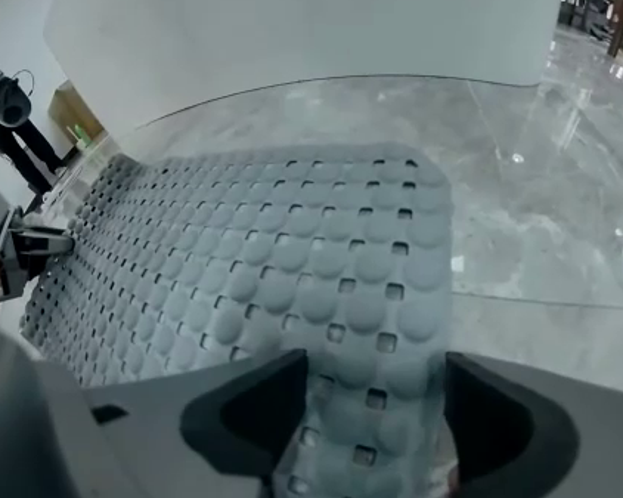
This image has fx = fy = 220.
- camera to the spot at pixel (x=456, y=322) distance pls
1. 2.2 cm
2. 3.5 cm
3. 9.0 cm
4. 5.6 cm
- 3.
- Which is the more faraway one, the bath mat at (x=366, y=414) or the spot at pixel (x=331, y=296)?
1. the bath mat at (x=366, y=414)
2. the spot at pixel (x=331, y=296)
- 2.
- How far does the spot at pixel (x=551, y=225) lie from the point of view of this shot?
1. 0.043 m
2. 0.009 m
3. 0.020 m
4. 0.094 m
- 4.
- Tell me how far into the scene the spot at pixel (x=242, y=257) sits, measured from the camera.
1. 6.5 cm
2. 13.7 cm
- 2.
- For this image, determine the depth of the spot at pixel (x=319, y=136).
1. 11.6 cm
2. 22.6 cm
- 2.
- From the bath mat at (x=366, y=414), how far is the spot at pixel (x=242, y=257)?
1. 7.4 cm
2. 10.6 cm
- 2.
